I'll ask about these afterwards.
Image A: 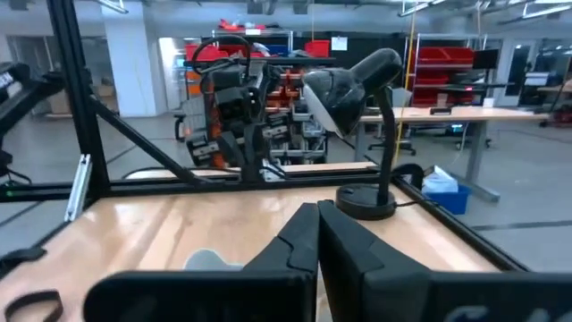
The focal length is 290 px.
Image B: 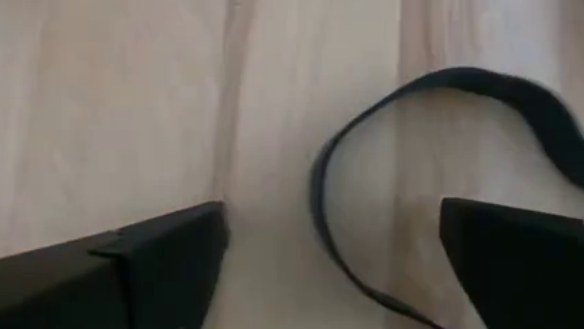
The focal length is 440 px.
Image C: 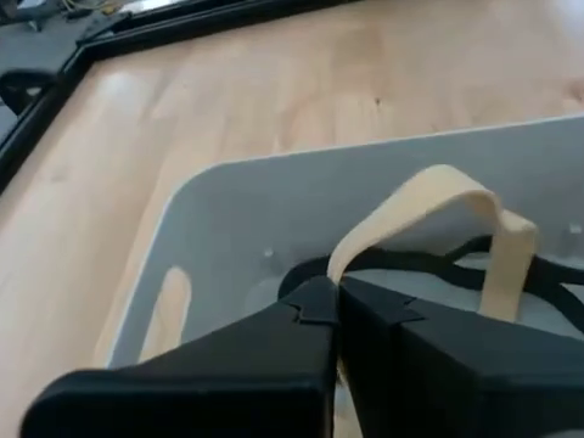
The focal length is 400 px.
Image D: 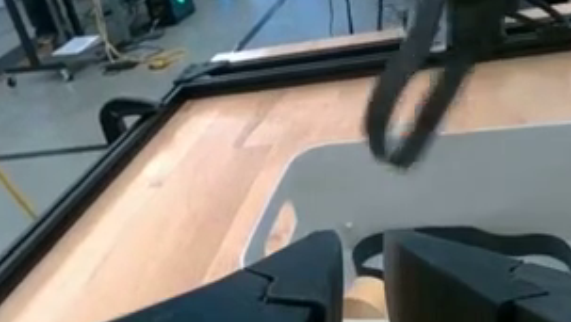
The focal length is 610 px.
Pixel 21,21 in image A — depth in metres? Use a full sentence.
The estimated depth of pixel 21,21 in image A from the camera is 4.29m.
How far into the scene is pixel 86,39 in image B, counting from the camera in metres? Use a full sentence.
The depth of pixel 86,39 in image B is 0.10m.
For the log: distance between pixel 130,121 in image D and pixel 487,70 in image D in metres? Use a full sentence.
The distance from pixel 130,121 in image D to pixel 487,70 in image D is 0.41m.
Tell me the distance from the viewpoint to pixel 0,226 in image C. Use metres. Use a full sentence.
Looking through the camera, pixel 0,226 in image C is about 0.32m away.
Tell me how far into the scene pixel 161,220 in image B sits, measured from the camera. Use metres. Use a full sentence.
Looking through the camera, pixel 161,220 in image B is about 0.08m away.
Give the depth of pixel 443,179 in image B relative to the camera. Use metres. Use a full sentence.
The estimated depth of pixel 443,179 in image B from the camera is 0.11m.
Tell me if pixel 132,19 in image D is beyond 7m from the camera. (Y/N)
N
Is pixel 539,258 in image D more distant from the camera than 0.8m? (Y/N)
N
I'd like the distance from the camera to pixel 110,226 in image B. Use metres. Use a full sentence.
In camera coordinates, pixel 110,226 in image B has a depth of 0.10m.
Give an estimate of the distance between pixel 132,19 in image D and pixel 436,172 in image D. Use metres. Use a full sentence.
The direct distance between pixel 132,19 in image D and pixel 436,172 in image D works out to 4.49m.
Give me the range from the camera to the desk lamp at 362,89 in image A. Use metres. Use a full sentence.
The camera sees the desk lamp at 362,89 in image A at a depth of 0.46m.
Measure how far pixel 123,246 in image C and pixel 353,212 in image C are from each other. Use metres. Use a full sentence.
The Euclidean distance from pixel 123,246 in image C to pixel 353,212 in image C measures 0.17m.
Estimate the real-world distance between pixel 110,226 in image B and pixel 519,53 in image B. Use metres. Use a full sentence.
The estimated distance from pixel 519,53 in image B to pixel 110,226 in image B is 0.11m.
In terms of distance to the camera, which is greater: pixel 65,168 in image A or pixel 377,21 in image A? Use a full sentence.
Comparing pixel 65,168 in image A with pixel 377,21 in image A, the object at greater depth is pixel 377,21 in image A.
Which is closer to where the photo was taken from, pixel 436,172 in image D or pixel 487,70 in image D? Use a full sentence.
Of pixel 436,172 in image D and pixel 487,70 in image D, nearest the camera position is pixel 436,172 in image D.
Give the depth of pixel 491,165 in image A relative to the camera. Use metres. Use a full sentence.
The distance from the camera to pixel 491,165 in image A is 3.40m.
